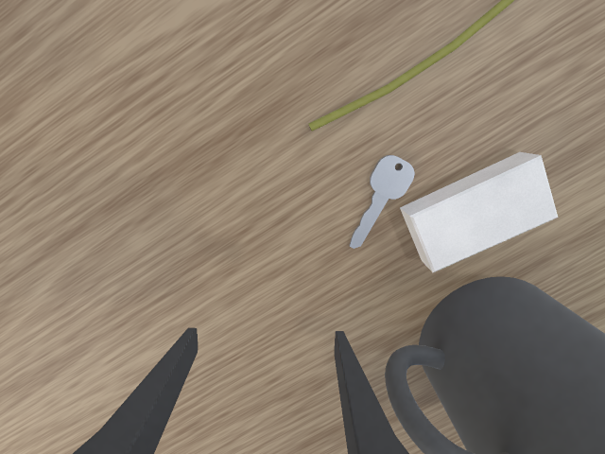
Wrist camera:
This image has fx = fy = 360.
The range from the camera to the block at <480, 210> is 176 millimeters.
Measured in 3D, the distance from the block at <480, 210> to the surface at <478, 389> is 81 millimeters.
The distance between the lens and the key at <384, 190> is 187 millimeters.
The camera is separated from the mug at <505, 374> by 150 millimeters.
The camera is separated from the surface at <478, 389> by 157 millimeters.
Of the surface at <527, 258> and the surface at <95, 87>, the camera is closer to the surface at <95, 87>.
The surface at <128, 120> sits 175 millimeters from the camera.
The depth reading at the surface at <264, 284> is 203 millimeters.
